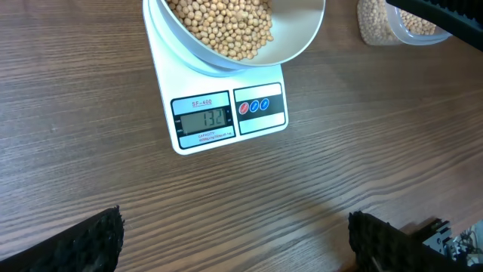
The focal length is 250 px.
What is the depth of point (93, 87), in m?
0.25
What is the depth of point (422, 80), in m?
0.47
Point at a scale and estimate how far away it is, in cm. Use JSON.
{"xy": [225, 103], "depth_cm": 28.3}
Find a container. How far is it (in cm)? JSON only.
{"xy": [297, 15], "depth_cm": 26.1}
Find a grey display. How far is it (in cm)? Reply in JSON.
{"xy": [201, 121], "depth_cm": 27.3}
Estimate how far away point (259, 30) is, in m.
0.27
